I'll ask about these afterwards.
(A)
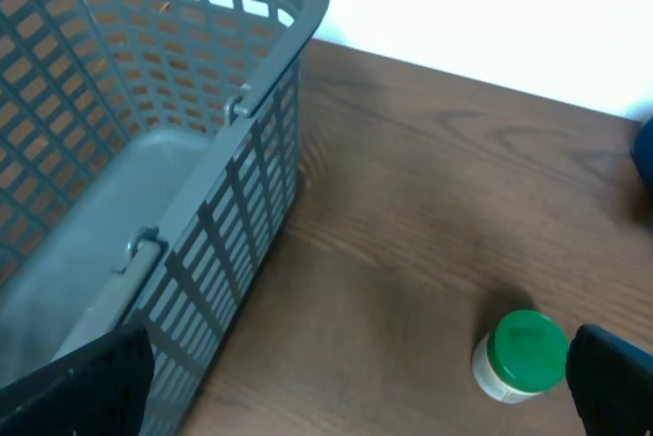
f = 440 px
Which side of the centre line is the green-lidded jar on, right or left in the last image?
right
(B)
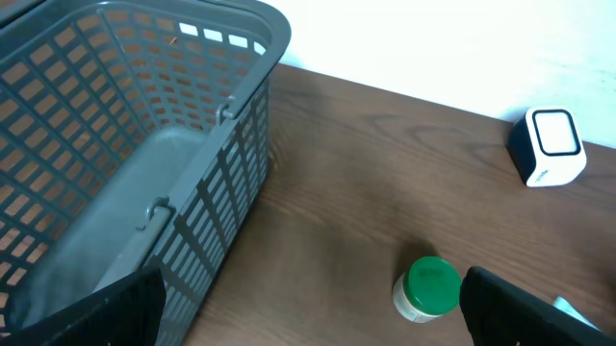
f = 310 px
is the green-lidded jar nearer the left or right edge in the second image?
right
